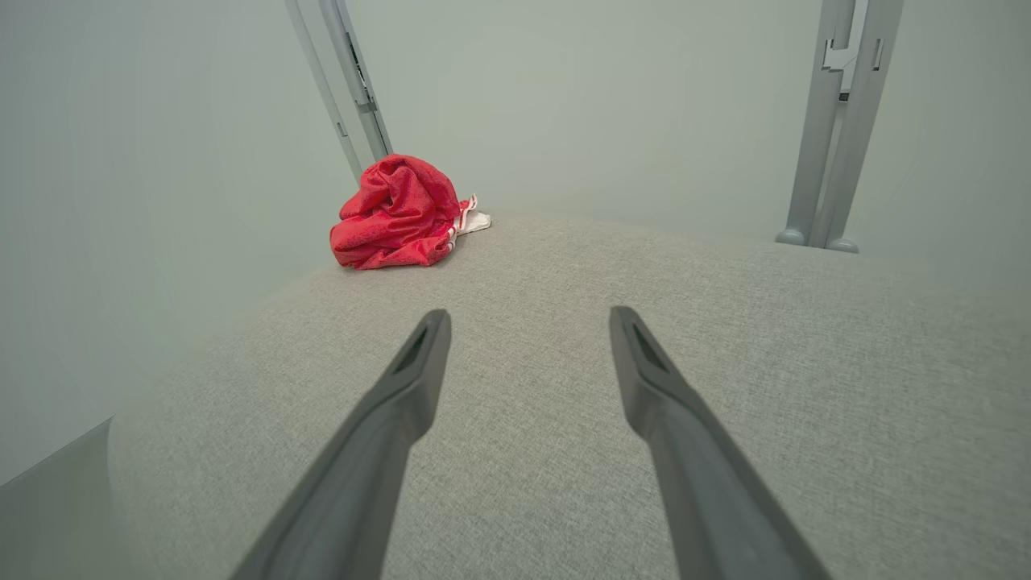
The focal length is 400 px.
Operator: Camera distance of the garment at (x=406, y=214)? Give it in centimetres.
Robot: 46.9 centimetres
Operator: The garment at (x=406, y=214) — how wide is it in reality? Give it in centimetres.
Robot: 16.2 centimetres
